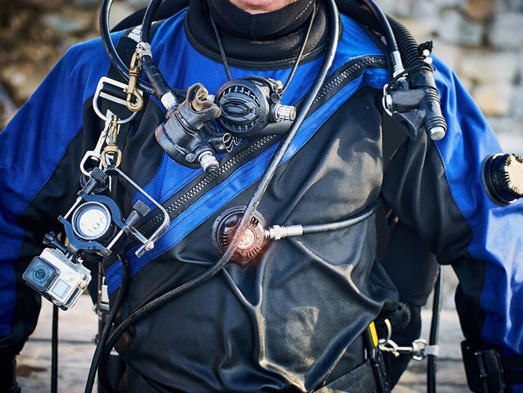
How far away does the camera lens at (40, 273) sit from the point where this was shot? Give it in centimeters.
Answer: Approximately 108.2 centimeters.
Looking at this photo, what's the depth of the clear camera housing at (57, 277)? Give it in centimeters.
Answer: 108.0 centimeters.
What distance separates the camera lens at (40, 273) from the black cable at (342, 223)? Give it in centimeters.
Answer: About 34.5 centimeters apart.
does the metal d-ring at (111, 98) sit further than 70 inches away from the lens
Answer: no
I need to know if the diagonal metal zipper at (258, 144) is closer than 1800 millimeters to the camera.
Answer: yes
